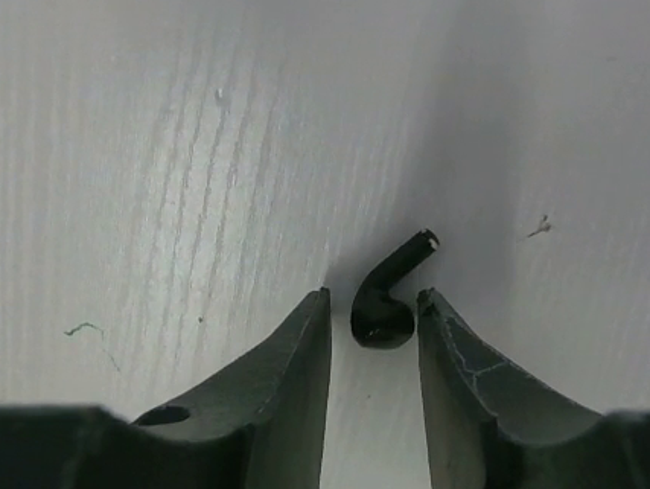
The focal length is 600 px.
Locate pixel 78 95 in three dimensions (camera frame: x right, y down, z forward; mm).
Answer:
(-60, -36, 150)

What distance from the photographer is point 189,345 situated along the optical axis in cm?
16.4

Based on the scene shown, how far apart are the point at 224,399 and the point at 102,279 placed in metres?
0.093

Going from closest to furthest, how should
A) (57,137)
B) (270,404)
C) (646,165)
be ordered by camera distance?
(270,404) → (646,165) → (57,137)

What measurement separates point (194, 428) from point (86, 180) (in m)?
0.104

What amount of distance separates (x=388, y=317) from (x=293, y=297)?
2.6 cm

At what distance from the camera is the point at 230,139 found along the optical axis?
147mm

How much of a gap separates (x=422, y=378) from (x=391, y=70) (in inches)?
2.78

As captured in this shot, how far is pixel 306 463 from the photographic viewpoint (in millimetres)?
96

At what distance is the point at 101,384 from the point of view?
0.172 m

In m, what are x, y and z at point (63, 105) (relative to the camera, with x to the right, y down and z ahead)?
(-0.064, -0.034, 0.151)

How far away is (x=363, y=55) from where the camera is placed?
13.6cm

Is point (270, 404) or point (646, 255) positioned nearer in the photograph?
point (270, 404)

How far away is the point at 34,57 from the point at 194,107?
0.041 metres

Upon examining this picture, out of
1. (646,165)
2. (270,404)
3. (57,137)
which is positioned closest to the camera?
(270,404)

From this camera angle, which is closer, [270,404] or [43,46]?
[270,404]

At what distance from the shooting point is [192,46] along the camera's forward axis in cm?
14.2

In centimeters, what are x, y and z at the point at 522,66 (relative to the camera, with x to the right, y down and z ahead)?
(4.5, -4.1, 13.1)

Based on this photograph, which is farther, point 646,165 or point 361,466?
point 361,466

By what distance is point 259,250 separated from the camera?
15.4cm

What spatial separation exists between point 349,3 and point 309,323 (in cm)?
7.2

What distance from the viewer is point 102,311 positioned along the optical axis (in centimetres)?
16.6

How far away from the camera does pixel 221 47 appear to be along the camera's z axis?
141 mm
